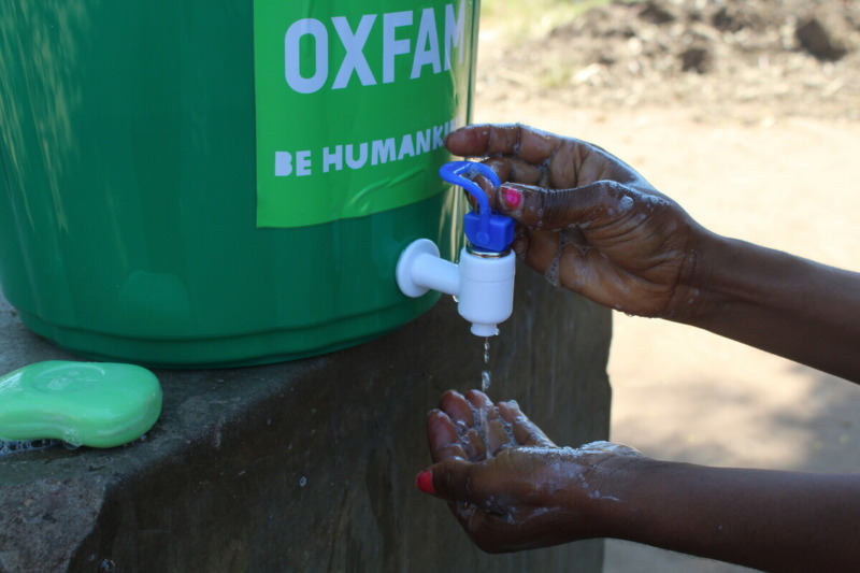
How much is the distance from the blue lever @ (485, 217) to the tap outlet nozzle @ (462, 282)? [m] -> Approximately 0.035 m.
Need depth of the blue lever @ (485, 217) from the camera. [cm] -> Approximately 74.8 cm.
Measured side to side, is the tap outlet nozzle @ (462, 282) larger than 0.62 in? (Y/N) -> Y.
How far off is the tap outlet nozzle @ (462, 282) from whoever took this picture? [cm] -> Approximately 75.4 cm.
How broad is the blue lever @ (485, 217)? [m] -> Approximately 0.025 m.
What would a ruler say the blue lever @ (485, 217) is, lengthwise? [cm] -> Approximately 5.0 cm.
